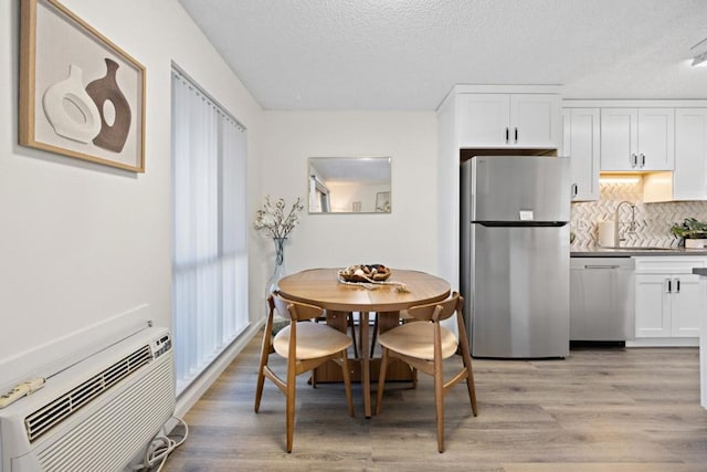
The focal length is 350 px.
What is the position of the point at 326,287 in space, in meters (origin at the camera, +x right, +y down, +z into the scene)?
(-0.17, 0.33, 2.19)

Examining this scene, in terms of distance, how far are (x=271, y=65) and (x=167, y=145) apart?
1304 mm

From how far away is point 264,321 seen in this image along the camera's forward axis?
3.94 m

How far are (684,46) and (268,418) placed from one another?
383 centimetres

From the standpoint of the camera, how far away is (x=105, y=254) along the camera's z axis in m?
1.47

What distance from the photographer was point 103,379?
4.10 feet

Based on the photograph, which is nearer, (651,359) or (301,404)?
(301,404)

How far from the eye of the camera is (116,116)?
59.1 inches

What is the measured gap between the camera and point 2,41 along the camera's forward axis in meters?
1.04

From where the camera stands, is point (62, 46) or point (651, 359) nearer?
point (62, 46)

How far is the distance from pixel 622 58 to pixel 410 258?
2.52 m

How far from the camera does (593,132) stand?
3459 mm

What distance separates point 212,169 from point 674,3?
10.2 feet

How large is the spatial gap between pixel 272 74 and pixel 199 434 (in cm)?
271

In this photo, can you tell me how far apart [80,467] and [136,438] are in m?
0.29

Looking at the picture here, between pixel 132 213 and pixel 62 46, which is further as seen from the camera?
pixel 132 213

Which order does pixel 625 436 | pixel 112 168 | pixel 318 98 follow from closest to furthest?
pixel 112 168 → pixel 625 436 → pixel 318 98

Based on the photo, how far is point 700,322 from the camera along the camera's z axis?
2008 mm

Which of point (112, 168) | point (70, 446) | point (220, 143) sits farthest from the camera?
point (220, 143)

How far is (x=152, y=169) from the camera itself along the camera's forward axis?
181 centimetres

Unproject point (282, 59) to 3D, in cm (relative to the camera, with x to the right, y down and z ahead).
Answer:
(-56, -138, 270)

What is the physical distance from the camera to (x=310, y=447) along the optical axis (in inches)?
71.3

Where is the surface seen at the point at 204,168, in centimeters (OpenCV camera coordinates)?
(-106, -48, 248)
